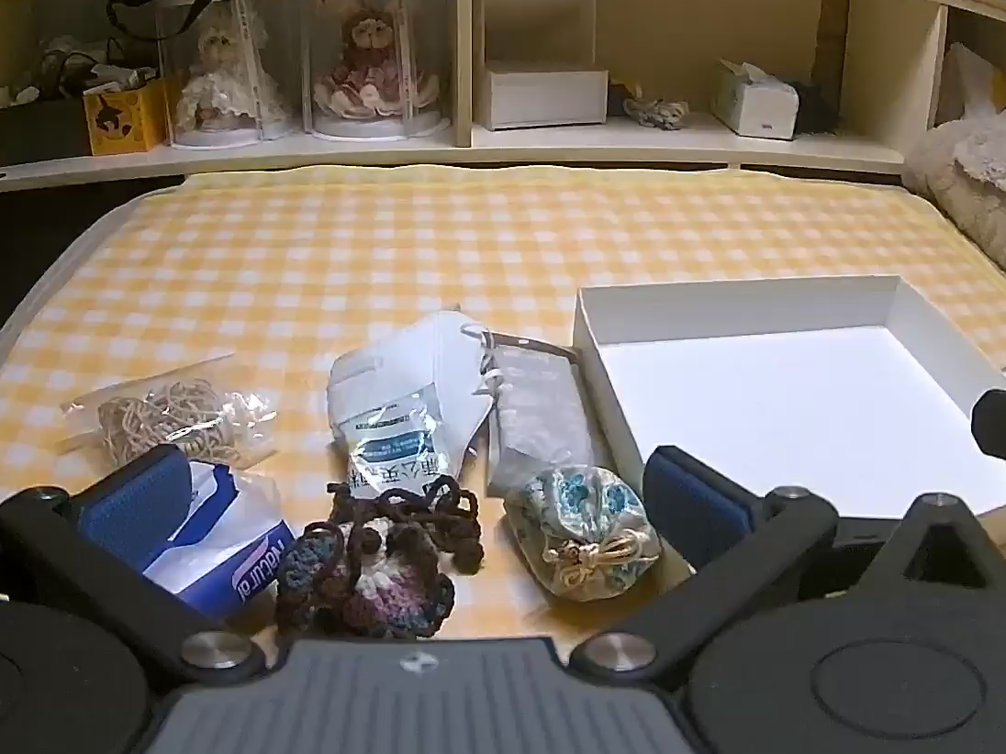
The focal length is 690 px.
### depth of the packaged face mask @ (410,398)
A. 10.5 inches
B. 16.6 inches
B. 16.6 inches

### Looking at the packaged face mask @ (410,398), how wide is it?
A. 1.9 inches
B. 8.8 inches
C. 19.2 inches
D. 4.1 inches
D. 4.1 inches

